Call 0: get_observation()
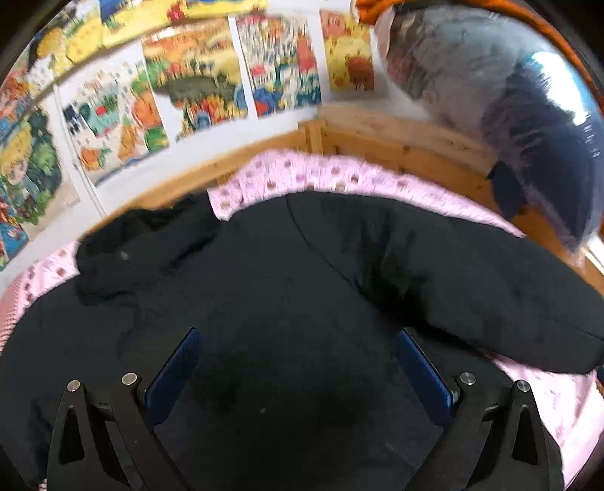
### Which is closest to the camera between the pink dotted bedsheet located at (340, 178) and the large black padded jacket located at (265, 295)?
large black padded jacket

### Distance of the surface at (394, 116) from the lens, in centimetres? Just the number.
44.8

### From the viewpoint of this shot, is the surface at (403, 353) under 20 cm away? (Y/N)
Y

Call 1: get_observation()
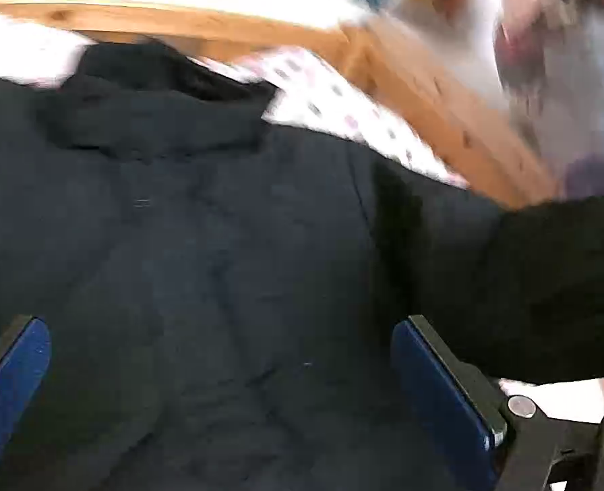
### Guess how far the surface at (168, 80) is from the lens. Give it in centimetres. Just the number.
37.0

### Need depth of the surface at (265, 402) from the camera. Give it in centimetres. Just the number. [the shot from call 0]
13.6

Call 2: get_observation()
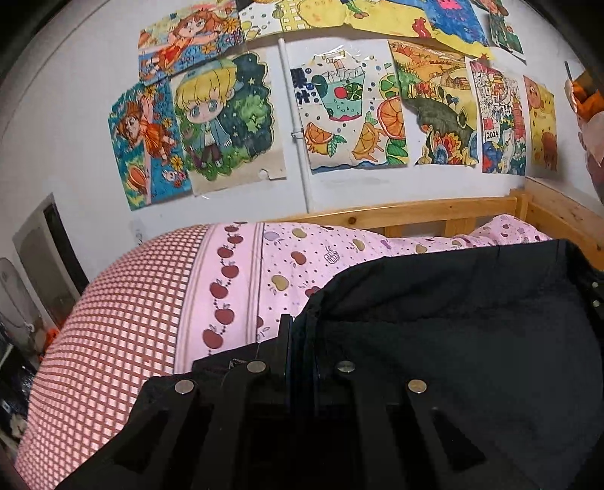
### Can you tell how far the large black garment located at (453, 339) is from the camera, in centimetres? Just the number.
15.0

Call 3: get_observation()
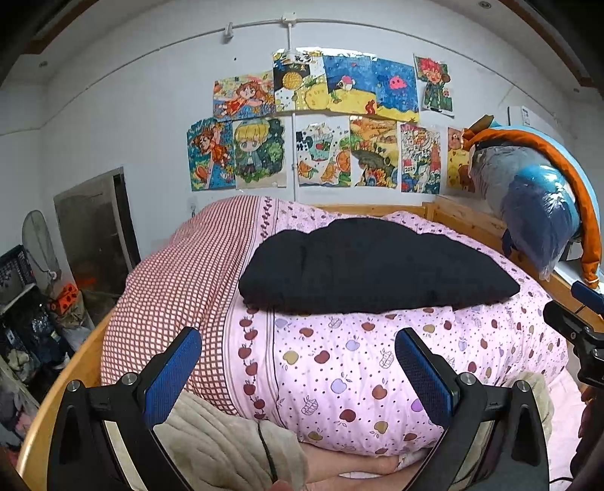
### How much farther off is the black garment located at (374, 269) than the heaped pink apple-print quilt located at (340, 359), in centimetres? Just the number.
5.6

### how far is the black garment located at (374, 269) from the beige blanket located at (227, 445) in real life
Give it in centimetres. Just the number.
30.7

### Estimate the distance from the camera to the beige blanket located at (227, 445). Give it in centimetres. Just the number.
19.1

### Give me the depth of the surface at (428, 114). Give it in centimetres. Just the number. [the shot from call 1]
78.4

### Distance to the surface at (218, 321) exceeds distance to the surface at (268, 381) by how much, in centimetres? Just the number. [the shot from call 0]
4.7

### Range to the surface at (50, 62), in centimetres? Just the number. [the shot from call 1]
36.4

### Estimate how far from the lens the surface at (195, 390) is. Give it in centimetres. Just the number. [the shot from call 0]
14.2

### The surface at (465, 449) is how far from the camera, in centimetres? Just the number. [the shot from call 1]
7.6

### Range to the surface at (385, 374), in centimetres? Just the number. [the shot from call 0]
14.6

